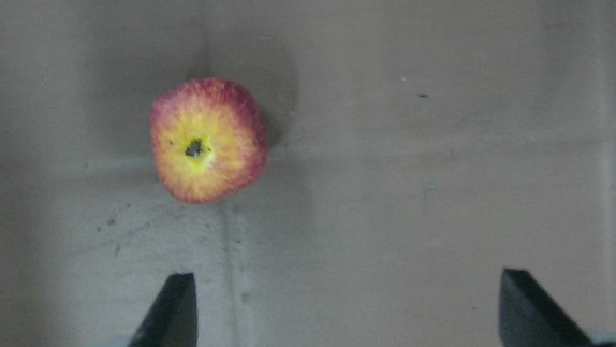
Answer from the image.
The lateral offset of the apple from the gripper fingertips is 6 cm left.
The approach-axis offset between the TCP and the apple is 10 cm.
